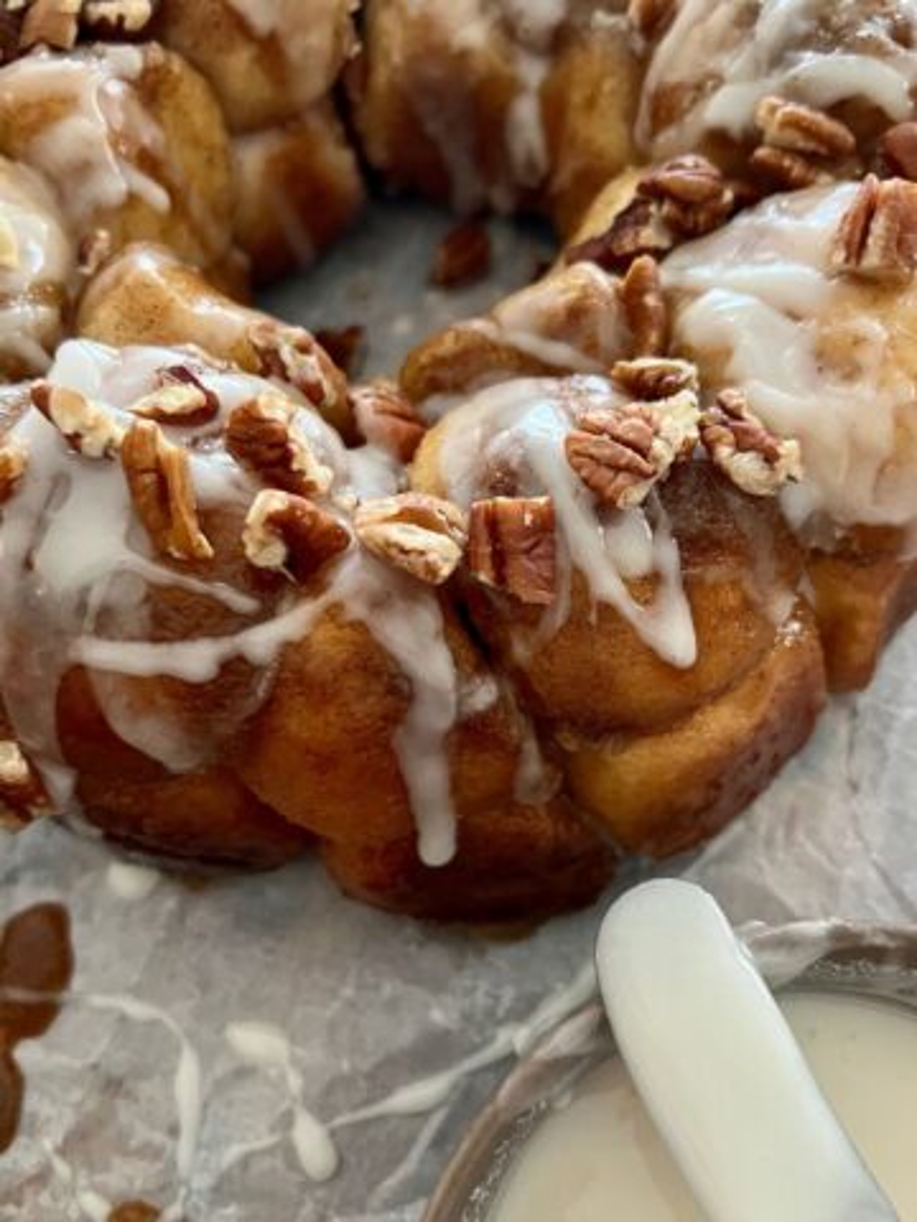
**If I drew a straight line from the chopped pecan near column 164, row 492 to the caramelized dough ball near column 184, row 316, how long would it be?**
1.7 in

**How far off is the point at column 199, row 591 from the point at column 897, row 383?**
4.0 in

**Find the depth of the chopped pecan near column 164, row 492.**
14.2 in

